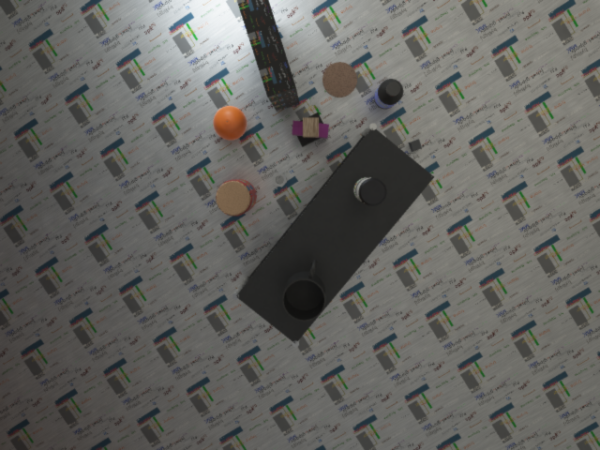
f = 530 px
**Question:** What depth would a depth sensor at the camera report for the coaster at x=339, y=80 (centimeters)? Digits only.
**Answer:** 131

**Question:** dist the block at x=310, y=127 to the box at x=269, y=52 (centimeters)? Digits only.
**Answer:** 22

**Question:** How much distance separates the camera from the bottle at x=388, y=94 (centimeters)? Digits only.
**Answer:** 119

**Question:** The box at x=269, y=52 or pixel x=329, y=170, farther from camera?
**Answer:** pixel x=329, y=170

